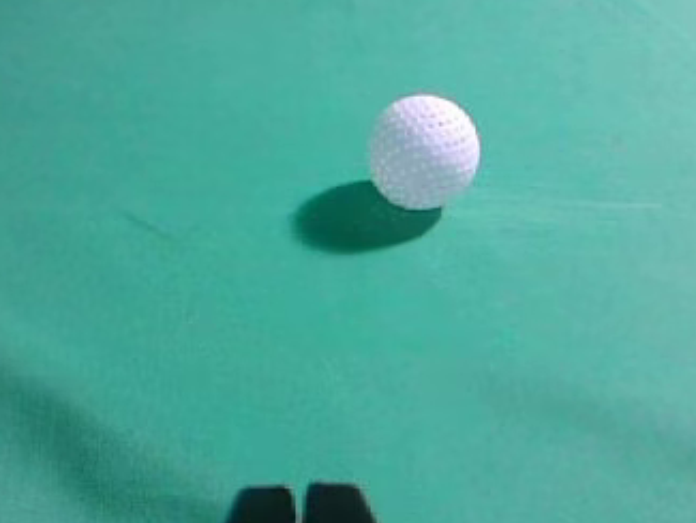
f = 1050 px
[INFO] camera-nearest of point x=69, y=292 and point x=266, y=24: point x=69, y=292
[INFO] more distant of point x=624, y=429 / point x=262, y=7: point x=262, y=7
[INFO] lens-to-point x=279, y=170 distance (cm): 36.4
[INFO] deeper object, point x=461, y=84 vs point x=392, y=481: point x=461, y=84
[INFO] distance from point x=392, y=481 to point x=624, y=429 (cm): 6.7
